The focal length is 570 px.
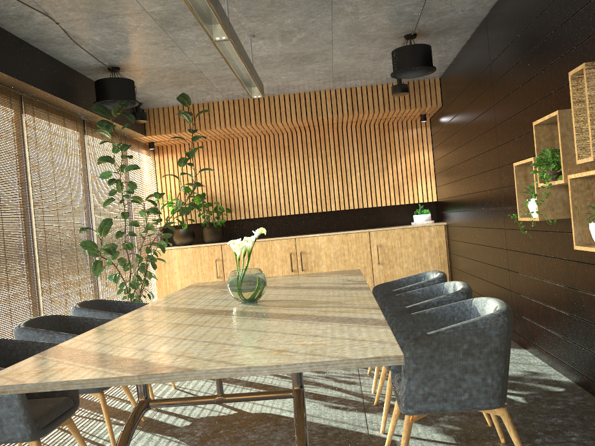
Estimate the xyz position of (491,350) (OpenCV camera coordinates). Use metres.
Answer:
(1.01, 0.66, 2.96)

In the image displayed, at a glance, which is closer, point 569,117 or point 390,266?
point 569,117

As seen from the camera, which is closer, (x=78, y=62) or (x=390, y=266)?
(x=78, y=62)

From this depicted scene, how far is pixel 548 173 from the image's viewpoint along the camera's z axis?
4043 millimetres

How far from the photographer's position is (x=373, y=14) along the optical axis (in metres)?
5.74

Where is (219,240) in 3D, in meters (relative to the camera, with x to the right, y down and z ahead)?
(-1.34, 0.30, 9.75)

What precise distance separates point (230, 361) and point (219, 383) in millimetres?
686

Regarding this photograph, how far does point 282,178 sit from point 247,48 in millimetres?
3966

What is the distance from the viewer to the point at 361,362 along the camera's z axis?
2247 mm

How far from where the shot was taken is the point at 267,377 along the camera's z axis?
562 centimetres

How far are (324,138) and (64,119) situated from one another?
185 inches

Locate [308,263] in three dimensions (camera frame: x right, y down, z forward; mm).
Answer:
(175, 670, 9428)

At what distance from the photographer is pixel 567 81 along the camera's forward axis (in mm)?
4210

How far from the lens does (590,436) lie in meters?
3.53

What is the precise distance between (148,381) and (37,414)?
145 centimetres

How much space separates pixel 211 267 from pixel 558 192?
20.6ft

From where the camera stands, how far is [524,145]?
17.2 feet

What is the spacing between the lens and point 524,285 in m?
5.62

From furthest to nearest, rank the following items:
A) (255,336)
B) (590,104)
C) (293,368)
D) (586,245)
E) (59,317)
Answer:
(59,317) → (586,245) → (590,104) → (255,336) → (293,368)

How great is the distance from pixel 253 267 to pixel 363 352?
284 inches

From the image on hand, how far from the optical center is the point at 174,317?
3831mm

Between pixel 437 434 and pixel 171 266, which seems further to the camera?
pixel 171 266

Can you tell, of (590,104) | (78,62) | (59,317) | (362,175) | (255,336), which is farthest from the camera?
(362,175)
